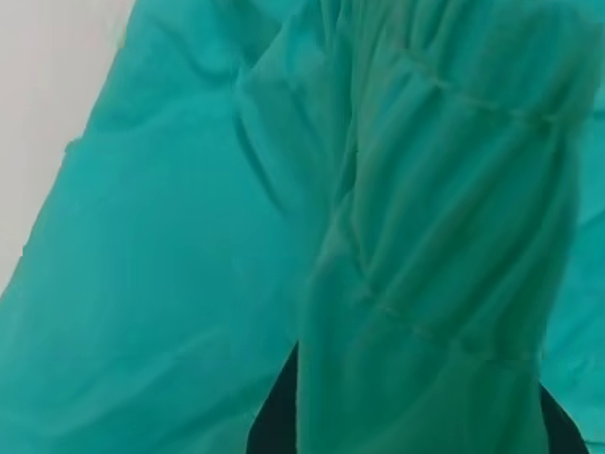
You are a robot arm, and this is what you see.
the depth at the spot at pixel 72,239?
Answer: Approximately 19.0 cm.
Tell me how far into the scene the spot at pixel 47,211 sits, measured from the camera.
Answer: 20.9 cm from the camera.
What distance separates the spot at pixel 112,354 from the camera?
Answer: I'd say 17.5 cm.
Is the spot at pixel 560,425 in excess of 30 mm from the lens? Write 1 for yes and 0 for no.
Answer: 1
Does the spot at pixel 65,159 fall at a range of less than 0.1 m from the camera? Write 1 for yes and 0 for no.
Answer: 0
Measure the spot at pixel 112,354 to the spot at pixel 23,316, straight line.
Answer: My estimate is 3.5 cm.
